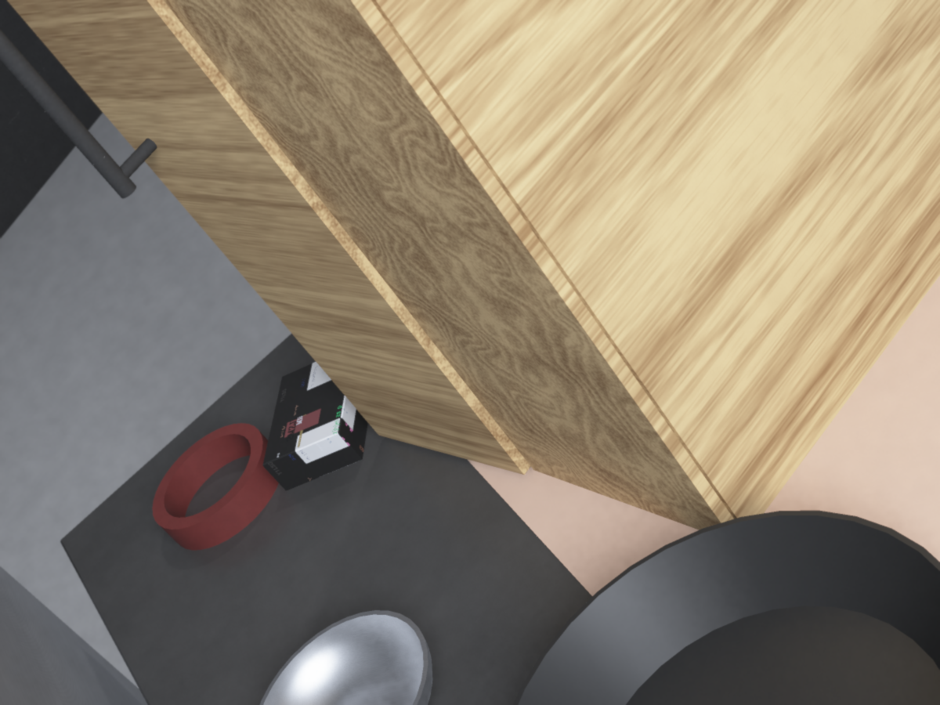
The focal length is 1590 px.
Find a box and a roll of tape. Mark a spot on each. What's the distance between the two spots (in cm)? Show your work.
Box: at (312, 429), depth ≈ 108.5 cm
Roll of tape: at (198, 471), depth ≈ 116.7 cm
Gap across the image ≈ 9.9 cm
Depth gap = 116.7 − 108.5 = 8.2 cm
Distance = √(gap across the image² + depth gap²) = √(9.9² + 8.2²) = 12.9 cm
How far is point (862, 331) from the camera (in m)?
0.864
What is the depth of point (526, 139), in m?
0.704
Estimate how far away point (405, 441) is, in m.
1.058
